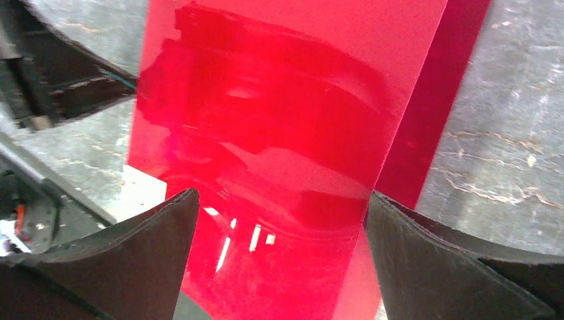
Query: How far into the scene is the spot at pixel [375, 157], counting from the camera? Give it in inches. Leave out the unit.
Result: 7.1
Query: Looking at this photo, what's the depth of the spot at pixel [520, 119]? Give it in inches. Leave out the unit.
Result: 6.0
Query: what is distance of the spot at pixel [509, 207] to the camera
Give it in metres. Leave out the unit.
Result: 0.157
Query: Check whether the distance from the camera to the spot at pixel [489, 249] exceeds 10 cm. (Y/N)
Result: N
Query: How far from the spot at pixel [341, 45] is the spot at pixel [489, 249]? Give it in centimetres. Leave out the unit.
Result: 14.9
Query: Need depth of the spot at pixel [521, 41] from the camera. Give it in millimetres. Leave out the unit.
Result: 149
